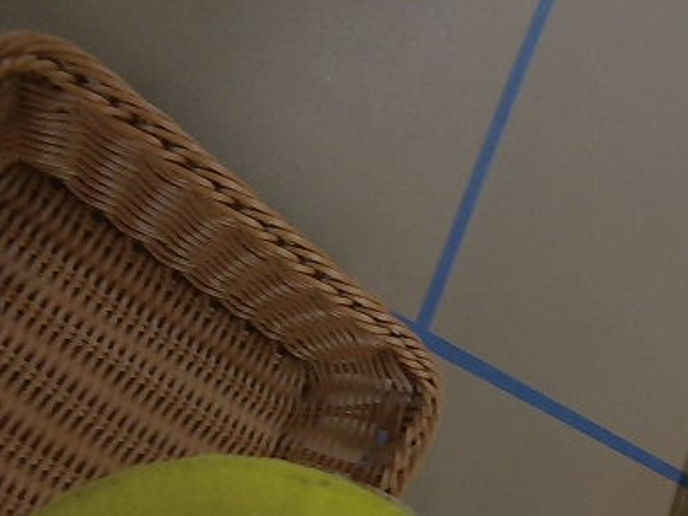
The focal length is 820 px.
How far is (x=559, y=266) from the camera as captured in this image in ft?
1.898

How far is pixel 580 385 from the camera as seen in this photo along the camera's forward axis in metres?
0.580

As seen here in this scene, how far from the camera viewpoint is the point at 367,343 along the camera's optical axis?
15.32 inches

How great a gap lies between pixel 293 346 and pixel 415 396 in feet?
0.220

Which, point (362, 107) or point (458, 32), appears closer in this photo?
point (362, 107)

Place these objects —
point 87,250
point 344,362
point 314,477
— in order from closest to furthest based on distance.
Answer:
point 314,477, point 87,250, point 344,362

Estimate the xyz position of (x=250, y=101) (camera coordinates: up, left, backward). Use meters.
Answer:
(0.079, 0.047, -0.433)

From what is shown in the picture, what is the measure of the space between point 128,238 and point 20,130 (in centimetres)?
6.8

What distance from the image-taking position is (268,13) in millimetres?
435

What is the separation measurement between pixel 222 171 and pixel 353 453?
0.150 meters

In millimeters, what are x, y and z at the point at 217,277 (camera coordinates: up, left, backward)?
(-9, 58, -386)

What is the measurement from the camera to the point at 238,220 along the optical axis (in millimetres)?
348

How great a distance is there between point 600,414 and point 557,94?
234mm

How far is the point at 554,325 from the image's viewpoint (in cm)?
57.4

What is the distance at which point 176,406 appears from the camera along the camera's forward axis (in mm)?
405

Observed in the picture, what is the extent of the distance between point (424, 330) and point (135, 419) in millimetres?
186

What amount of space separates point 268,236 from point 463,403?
210 mm

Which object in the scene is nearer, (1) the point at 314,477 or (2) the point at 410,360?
(1) the point at 314,477

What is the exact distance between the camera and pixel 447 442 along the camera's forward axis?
50.2cm

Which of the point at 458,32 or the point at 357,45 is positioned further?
the point at 458,32

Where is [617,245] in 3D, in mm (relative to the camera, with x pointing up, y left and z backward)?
(10, -207, -609)

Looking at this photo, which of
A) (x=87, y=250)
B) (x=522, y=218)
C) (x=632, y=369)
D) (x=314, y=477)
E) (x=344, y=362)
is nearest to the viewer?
(x=314, y=477)

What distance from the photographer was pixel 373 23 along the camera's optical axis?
472 millimetres
